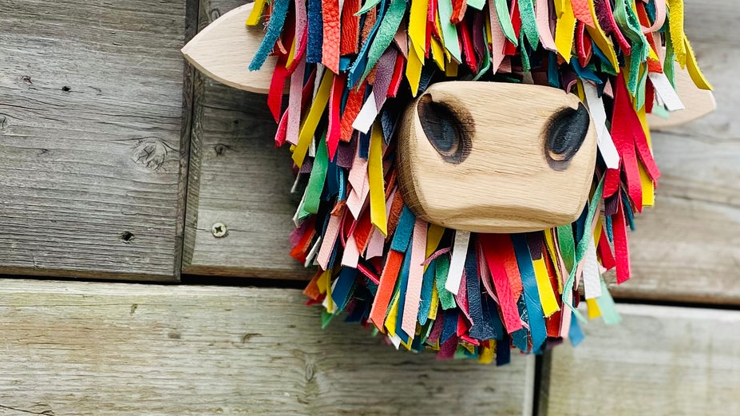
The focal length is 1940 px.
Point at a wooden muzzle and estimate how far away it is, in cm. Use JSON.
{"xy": [496, 156], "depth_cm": 104.1}
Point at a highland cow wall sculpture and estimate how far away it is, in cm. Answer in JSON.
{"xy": [457, 9], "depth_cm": 103.4}
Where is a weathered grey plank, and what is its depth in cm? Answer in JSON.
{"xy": [711, 182], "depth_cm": 123.2}
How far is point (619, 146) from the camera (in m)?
1.093
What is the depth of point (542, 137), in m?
1.050
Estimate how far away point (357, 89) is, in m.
1.048
